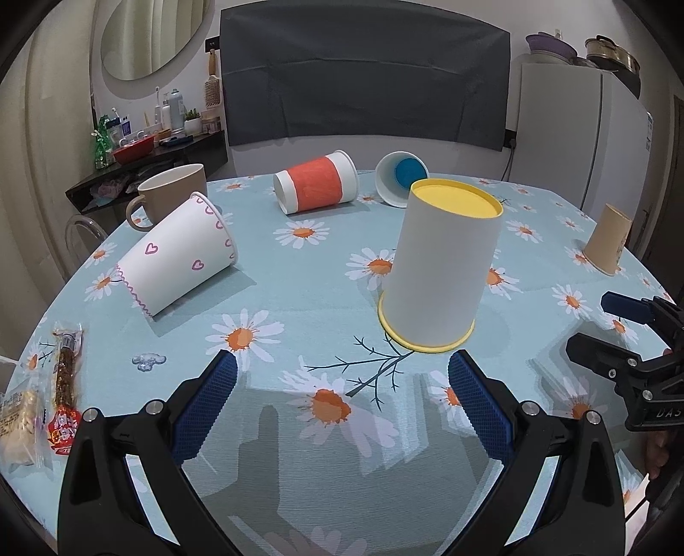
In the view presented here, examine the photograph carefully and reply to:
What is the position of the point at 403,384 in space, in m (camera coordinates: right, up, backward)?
(0.036, -0.061, -0.141)

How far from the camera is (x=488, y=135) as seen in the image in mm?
882

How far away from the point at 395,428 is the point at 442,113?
1082 millimetres

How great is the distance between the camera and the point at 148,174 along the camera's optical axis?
2.147 feet

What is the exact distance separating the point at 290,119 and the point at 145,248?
88.6cm

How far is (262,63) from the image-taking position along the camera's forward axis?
0.683m

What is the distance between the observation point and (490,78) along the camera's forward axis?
28.23 inches

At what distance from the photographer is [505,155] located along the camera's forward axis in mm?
937

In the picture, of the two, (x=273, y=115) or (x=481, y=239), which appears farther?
(x=273, y=115)

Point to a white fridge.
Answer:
[569,137]

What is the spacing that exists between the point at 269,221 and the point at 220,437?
0.805ft

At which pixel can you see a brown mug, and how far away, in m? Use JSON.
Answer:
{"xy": [171, 193], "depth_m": 0.257}

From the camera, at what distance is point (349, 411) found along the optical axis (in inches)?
5.04

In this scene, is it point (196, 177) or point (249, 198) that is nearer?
point (196, 177)

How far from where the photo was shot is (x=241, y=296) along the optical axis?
0.198 m

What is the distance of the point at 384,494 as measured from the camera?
0.091m

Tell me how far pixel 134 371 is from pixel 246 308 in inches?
3.99

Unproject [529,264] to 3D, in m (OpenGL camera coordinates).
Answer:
(0.209, 0.016, -0.238)

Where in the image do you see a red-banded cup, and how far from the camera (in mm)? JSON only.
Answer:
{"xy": [316, 186], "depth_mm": 291}

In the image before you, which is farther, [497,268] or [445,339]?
[497,268]
